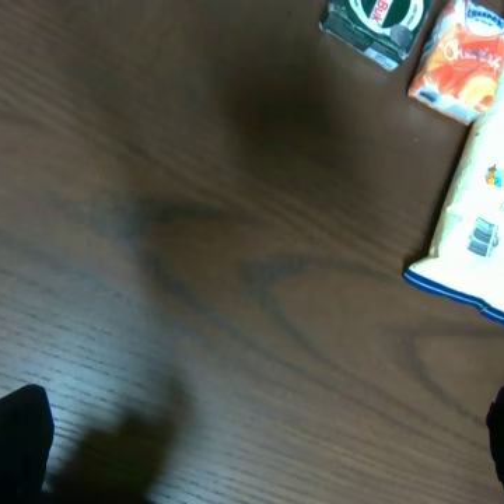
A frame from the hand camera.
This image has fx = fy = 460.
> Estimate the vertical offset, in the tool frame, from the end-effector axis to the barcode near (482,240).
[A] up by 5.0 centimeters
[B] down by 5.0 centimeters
[B]
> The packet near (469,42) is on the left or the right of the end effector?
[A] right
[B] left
[A]
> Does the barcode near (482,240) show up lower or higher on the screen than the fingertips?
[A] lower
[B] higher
[B]
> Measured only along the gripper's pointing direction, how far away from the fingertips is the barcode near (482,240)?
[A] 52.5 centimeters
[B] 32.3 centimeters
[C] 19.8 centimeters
[C]
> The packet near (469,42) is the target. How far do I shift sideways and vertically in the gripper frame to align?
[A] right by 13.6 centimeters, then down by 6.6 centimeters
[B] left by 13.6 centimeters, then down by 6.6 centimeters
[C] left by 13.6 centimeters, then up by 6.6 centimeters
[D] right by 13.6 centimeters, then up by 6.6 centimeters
[D]
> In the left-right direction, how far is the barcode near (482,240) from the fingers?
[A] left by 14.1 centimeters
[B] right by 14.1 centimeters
[B]
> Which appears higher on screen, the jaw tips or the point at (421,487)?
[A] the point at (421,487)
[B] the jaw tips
[B]
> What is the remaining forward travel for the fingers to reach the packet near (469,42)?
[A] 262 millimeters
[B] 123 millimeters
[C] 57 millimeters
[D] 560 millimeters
[A]
